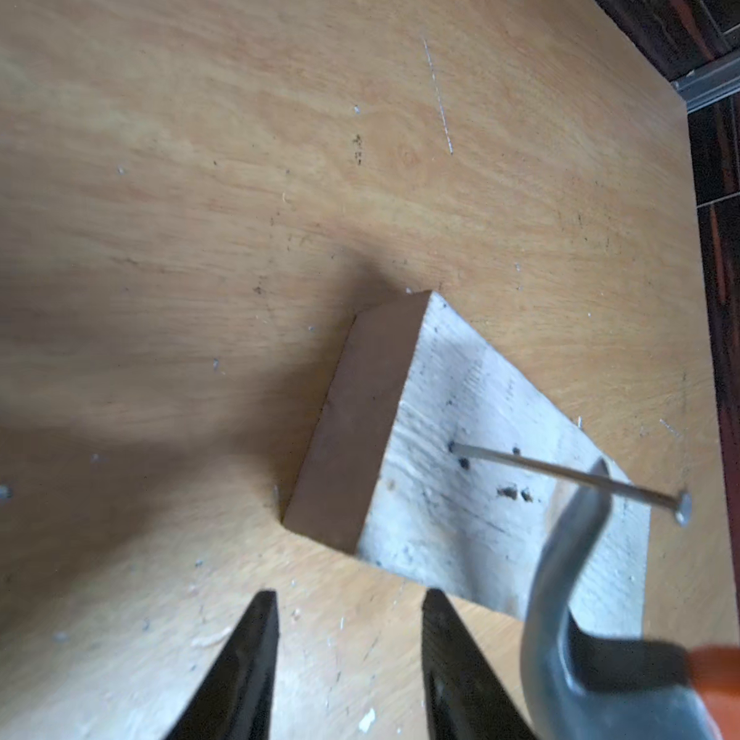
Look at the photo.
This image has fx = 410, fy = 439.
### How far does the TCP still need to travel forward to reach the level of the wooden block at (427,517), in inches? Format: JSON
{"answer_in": 1.1}

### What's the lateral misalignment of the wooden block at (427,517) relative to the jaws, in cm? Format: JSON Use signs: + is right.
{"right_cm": 2.5}

